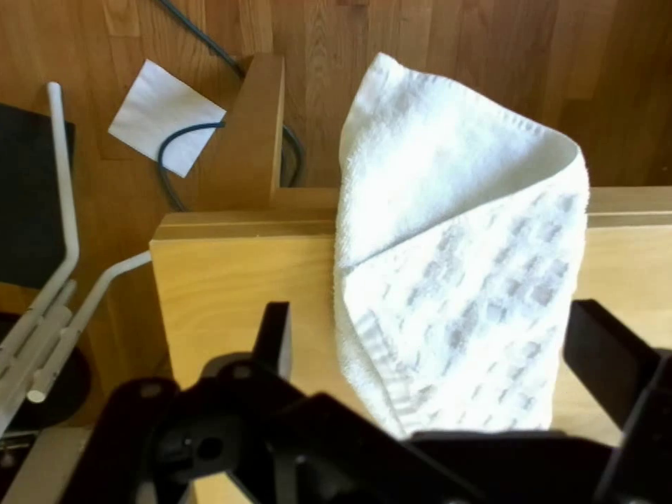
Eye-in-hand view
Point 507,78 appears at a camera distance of 102.2 centimeters.
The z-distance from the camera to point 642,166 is 113.6 centimeters.
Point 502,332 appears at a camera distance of 30.4 centimeters.
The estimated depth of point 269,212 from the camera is 31.8 centimeters.
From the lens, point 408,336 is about 30.1 centimeters away.
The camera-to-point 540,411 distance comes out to 32.9 centimeters.
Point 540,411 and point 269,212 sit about 21.4 centimeters from each other.
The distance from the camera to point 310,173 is 109.4 centimeters.
